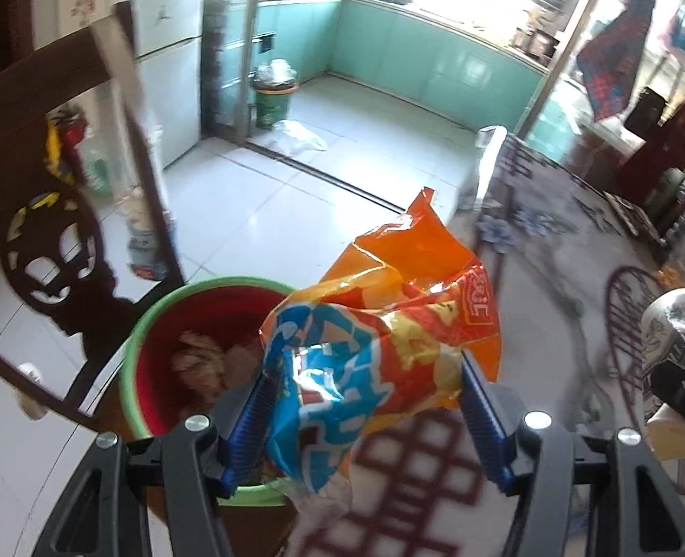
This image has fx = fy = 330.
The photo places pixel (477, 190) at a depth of forty-six centimetres.
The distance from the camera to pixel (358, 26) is two hundred ten centimetres.
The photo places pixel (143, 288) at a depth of one hundred six centimetres.
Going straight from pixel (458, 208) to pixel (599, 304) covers twenty-five centimetres.
